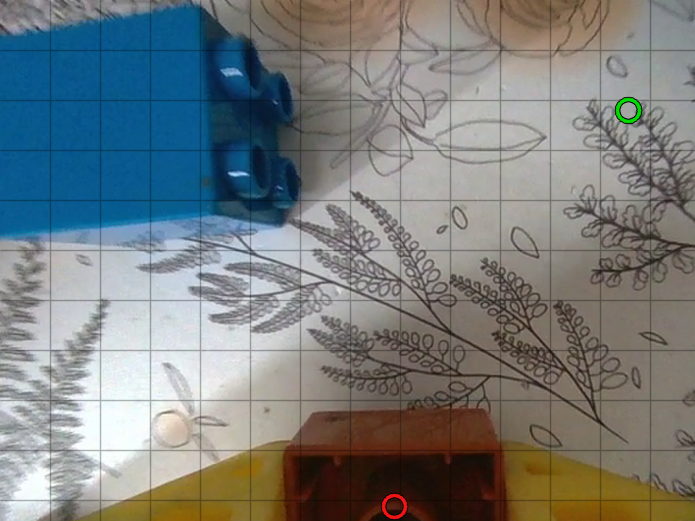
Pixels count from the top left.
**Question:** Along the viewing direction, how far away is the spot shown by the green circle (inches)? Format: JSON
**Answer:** {"estimate_in": 3.8}

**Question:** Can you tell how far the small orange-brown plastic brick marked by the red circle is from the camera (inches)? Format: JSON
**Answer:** {"estimate_in": 3.1}

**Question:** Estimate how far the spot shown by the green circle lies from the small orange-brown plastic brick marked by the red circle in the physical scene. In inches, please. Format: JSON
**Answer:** {"estimate_in": 3.2}

